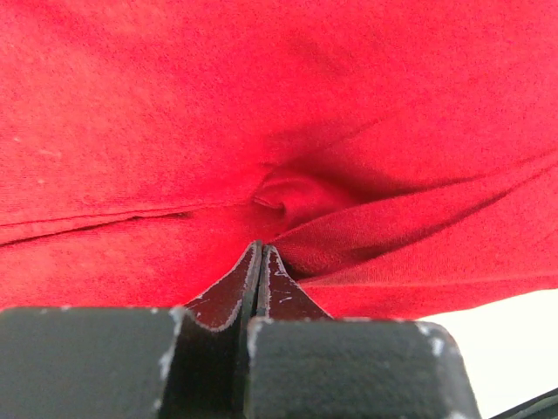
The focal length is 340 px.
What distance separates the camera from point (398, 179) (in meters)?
0.17

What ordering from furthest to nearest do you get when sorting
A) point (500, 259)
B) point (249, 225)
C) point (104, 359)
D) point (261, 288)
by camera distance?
point (500, 259), point (249, 225), point (261, 288), point (104, 359)

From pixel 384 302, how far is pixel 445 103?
12.2 centimetres

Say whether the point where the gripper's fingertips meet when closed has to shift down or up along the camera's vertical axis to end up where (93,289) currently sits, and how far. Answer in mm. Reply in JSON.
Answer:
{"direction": "down", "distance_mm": 23}

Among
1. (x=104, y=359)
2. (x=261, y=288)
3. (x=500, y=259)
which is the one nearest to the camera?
(x=104, y=359)

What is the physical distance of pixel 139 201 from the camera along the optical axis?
0.17 m

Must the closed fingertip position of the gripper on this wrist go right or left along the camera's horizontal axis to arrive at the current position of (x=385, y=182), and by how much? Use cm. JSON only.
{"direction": "right", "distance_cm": 6.0}

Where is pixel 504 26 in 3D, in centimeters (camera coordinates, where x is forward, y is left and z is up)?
(15.9, -10.7, 8.7)

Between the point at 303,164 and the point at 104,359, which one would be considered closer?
the point at 104,359

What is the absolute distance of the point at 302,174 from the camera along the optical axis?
17.2 cm

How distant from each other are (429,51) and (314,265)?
0.12 m

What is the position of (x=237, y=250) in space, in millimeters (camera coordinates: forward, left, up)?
(182, 21, -20)

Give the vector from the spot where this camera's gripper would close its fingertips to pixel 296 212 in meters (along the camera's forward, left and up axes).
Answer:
(0.021, -0.015, 0.017)

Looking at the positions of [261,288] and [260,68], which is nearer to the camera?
[261,288]

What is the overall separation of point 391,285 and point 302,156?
0.09 meters

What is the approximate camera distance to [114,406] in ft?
0.09

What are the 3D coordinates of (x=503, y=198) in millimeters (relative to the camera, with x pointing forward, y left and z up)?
(195, -130, 8)

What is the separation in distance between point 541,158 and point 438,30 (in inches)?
3.70

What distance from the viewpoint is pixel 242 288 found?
94mm

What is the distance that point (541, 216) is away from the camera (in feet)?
0.67

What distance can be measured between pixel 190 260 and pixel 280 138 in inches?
3.11

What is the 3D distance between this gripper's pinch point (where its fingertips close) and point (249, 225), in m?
0.03

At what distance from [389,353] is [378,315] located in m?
0.21

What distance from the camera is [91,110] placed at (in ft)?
0.49

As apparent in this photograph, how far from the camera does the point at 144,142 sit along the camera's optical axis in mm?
157

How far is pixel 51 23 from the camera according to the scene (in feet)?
0.44

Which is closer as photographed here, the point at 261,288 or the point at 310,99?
the point at 261,288
